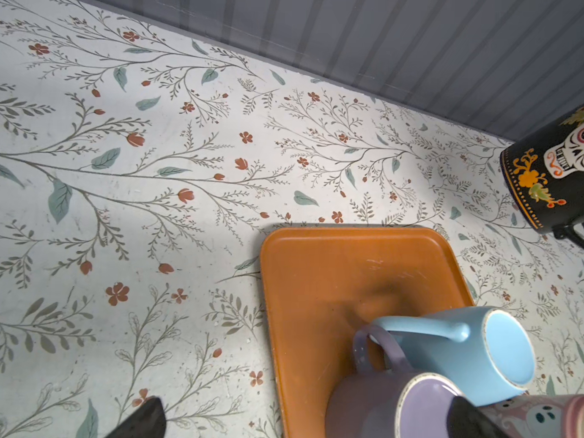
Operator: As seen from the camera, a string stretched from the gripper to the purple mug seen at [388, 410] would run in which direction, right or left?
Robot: right
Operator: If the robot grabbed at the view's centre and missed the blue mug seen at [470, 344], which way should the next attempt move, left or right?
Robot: right
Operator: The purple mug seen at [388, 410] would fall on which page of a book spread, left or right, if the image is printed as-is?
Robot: right
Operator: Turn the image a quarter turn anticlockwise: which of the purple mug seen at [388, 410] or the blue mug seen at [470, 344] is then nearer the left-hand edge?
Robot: the blue mug
